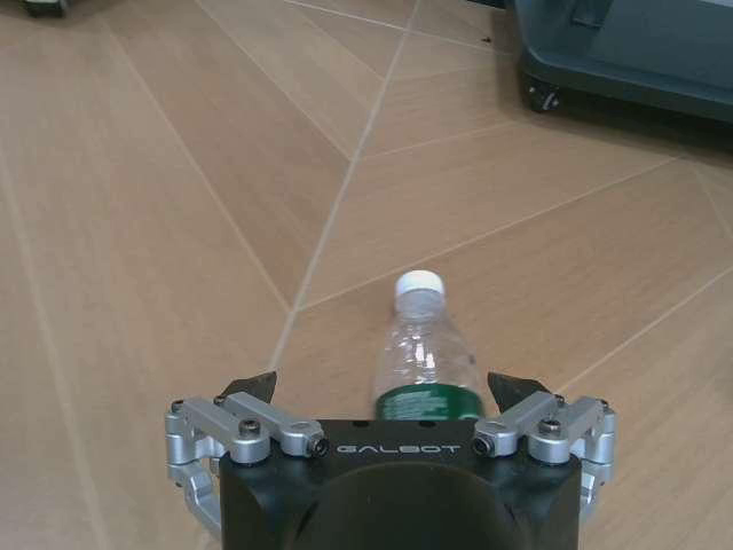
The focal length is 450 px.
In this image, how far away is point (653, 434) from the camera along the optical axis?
0.288 metres

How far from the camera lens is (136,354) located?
0.899 feet

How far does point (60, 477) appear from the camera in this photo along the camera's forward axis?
227 mm

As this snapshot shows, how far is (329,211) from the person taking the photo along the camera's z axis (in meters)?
0.383

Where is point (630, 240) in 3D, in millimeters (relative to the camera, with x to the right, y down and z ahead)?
(253, -37, 418)

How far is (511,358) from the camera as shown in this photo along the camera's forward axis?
313 mm

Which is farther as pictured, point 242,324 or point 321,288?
point 321,288

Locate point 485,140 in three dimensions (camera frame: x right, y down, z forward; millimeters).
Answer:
(137, -153, 494)

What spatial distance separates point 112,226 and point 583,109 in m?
0.561

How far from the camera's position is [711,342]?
1.142ft

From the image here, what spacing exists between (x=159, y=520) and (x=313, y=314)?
0.489 ft

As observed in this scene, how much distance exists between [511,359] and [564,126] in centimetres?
36.0

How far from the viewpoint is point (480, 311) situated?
1.112ft

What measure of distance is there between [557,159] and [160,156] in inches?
15.97

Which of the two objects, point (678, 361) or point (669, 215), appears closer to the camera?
point (678, 361)

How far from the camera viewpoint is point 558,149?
1.659 ft

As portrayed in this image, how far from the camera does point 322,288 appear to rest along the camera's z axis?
33.0cm

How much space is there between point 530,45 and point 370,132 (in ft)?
0.704

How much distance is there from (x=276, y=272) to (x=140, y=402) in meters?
0.126

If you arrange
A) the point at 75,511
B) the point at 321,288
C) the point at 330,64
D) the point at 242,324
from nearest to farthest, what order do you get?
the point at 75,511 < the point at 242,324 < the point at 321,288 < the point at 330,64

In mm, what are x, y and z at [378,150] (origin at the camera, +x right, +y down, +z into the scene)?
(18, -129, 449)

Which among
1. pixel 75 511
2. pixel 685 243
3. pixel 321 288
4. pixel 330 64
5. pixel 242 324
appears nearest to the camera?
pixel 75 511
